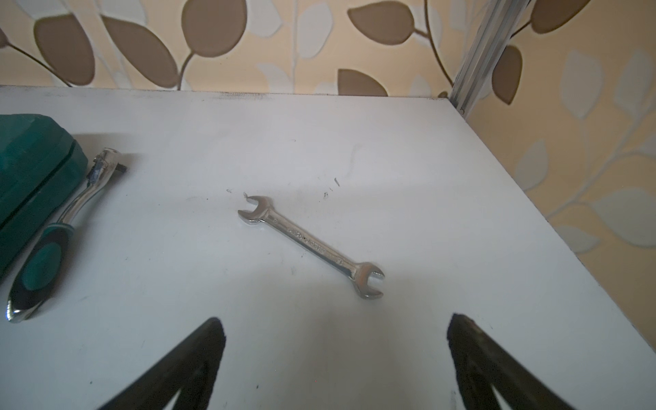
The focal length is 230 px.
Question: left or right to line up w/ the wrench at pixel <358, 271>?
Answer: right

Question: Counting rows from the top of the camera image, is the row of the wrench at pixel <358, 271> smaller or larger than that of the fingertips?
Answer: Smaller.

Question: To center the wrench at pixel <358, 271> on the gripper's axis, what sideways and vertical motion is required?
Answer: Right 2.3 centimetres, then down 4.1 centimetres.

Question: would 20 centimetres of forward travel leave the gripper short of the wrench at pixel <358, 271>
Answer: No.

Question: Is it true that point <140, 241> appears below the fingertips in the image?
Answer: No.

